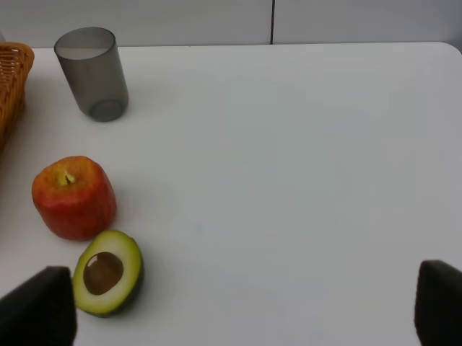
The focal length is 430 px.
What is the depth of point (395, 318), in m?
0.39
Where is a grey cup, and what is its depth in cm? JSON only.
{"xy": [91, 72], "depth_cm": 51.3}
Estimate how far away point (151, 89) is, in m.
0.62
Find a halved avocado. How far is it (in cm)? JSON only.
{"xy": [107, 271], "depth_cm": 36.9}
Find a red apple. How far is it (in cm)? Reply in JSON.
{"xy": [74, 196], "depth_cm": 40.1}
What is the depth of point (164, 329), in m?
0.38
